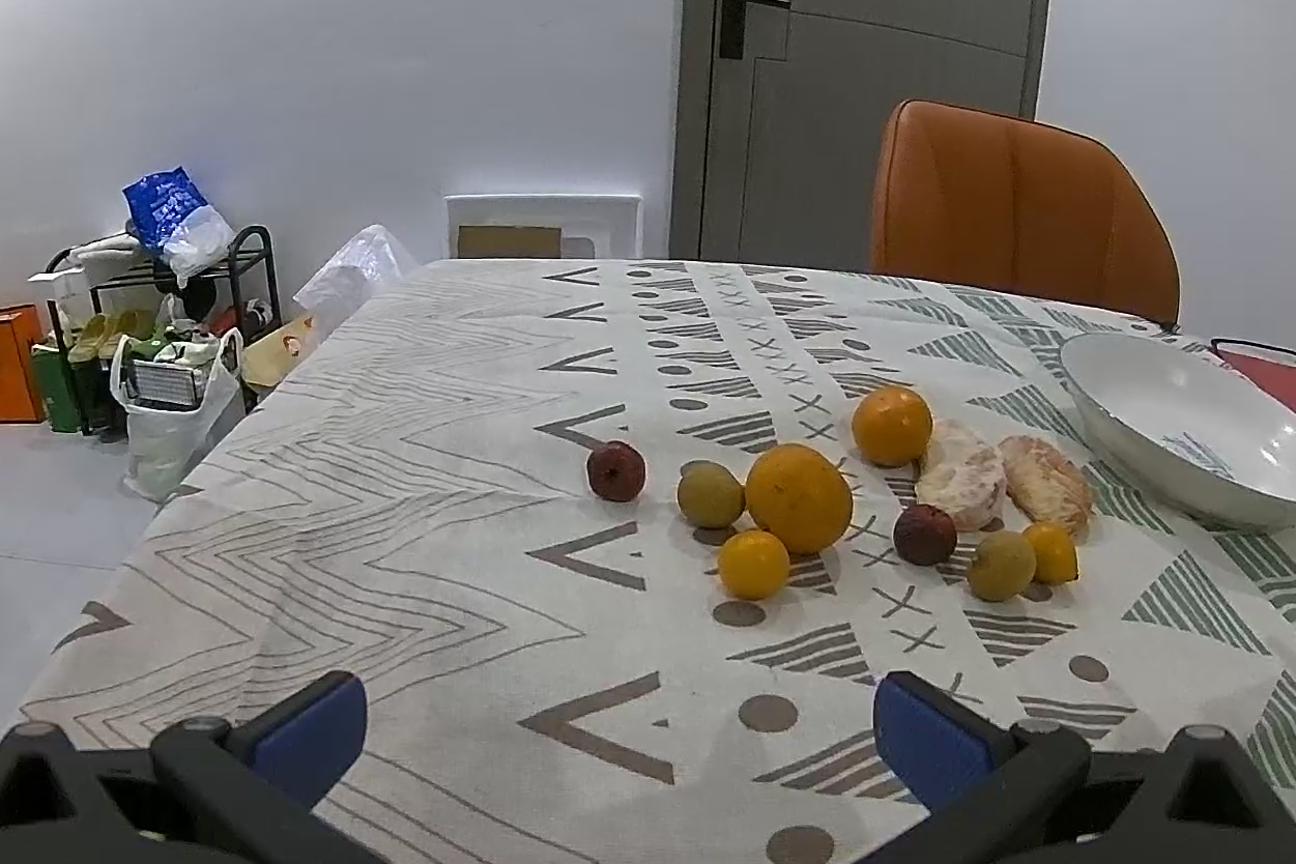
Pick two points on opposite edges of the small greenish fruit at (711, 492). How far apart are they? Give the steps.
Physical span ~ 2.7 cm
Endpoints: (711, 461), (711, 529)
Apparent span = 529 - 461 = 68 px
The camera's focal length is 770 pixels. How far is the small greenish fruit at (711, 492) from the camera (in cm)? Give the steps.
Depth = focal length * physical span / apparent span = 770 * 2.7 / 68 = 30.6 cm
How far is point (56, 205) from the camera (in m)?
1.609
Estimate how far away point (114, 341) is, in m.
1.623
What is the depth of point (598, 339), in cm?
46.2
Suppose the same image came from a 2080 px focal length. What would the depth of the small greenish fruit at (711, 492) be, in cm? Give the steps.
Depth = focal length * physical span / apparent span = 2080 * 2.7 / 68 = 82.6 cm
